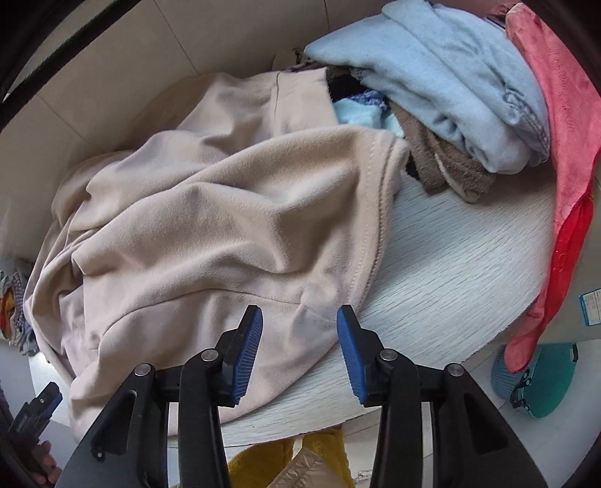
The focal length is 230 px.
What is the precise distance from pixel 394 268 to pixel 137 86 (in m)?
0.34

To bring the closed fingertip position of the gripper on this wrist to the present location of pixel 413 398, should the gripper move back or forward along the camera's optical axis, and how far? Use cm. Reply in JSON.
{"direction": "back", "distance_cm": 7.6}

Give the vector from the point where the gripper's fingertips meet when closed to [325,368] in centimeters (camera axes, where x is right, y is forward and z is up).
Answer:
(1.7, 2.5, -5.1)

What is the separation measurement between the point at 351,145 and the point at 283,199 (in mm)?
58

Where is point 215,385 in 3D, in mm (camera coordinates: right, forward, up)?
(-29, 65, -46)

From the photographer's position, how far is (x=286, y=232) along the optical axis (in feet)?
0.48

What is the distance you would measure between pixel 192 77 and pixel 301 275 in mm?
272

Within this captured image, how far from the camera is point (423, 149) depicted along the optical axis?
6.70 inches

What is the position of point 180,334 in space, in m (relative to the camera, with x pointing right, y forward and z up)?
(-0.093, 0.153, -0.065)

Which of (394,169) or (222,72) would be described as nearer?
(394,169)

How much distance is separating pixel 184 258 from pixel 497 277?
10.24 inches

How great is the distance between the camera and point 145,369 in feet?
0.21

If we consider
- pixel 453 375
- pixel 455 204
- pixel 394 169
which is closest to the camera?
pixel 453 375

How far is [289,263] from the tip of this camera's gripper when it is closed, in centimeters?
3.9

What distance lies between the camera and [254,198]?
0.14m

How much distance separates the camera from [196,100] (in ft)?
0.73

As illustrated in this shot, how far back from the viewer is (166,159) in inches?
6.97

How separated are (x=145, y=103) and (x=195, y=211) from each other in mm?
204

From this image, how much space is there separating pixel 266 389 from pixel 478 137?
0.828 ft

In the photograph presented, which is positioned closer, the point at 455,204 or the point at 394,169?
the point at 394,169

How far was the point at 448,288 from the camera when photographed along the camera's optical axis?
0.509ft

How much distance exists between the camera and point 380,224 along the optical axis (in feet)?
0.46

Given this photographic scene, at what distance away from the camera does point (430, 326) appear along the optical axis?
149 millimetres

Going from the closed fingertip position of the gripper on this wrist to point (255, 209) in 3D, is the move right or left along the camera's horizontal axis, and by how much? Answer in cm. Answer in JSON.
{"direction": "left", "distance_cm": 2.9}

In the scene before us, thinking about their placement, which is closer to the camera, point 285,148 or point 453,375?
point 453,375

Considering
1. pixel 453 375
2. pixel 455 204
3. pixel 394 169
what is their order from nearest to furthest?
pixel 453 375 < pixel 394 169 < pixel 455 204

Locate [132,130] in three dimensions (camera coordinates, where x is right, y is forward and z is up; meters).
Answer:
(-0.226, 0.219, 0.161)
